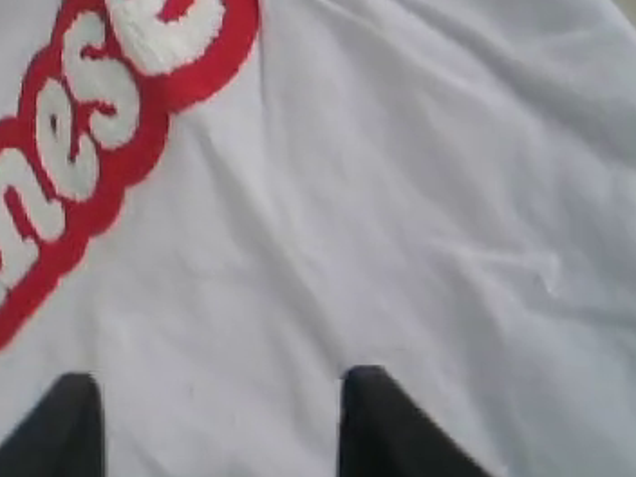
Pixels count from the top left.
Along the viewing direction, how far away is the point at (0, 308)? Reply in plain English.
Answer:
Approximately 34.4 cm.
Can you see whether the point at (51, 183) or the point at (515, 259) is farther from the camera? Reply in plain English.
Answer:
I'd go with the point at (51, 183).
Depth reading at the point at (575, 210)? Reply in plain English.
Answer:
About 21.3 cm.
